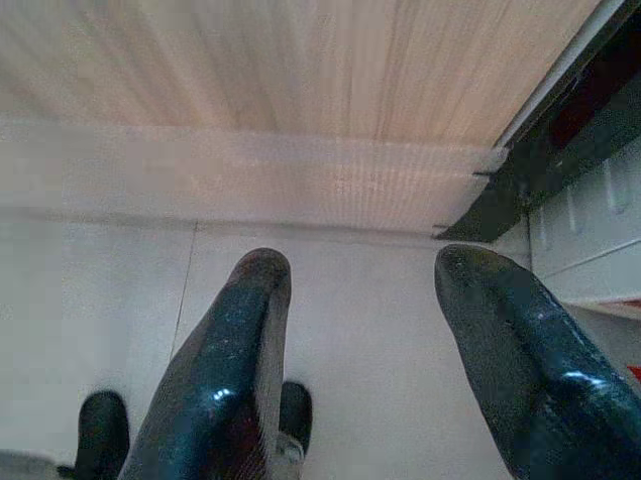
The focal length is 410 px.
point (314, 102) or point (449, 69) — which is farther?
point (314, 102)

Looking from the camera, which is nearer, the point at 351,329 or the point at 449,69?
the point at 449,69

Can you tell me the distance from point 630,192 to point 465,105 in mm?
235

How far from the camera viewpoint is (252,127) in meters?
0.386

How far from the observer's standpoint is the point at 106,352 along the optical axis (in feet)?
2.110

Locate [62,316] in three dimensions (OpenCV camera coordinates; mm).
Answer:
(-420, 124, 657)

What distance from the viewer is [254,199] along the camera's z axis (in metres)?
0.553

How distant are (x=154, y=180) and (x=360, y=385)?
1.385ft

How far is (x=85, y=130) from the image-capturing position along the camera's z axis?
0.422 meters

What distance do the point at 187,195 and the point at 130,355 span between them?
0.917 feet

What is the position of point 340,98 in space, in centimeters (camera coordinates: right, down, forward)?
(1.7, -11.7, 33.1)

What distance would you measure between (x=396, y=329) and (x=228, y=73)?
1.536ft

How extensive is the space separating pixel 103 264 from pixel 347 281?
1.343ft

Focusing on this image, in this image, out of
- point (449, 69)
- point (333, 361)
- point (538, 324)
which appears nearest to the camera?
point (538, 324)

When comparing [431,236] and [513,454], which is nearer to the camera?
[513,454]

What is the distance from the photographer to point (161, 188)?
1.808 feet

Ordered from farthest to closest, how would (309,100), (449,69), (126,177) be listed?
1. (126,177)
2. (309,100)
3. (449,69)

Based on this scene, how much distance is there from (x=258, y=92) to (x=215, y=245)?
38.7cm

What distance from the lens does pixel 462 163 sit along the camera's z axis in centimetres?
41.4

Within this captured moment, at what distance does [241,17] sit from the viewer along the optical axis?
26.0 centimetres

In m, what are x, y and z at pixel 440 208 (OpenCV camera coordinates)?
(0.157, -0.043, 0.530)

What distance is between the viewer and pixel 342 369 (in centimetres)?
63.3

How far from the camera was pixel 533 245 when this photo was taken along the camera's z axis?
2.076 ft
